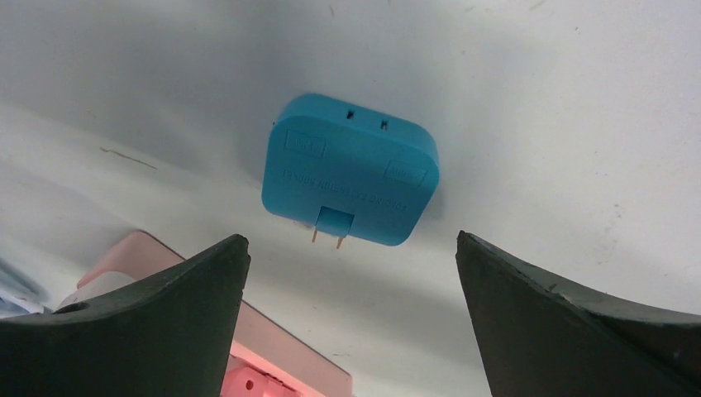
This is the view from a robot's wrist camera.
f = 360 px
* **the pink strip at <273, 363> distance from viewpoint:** 22.9 cm.
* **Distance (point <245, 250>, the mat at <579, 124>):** 13.5 cm.
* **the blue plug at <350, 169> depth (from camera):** 13.4 cm.
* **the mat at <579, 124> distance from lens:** 12.8 cm.
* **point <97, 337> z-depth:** 6.2 cm.
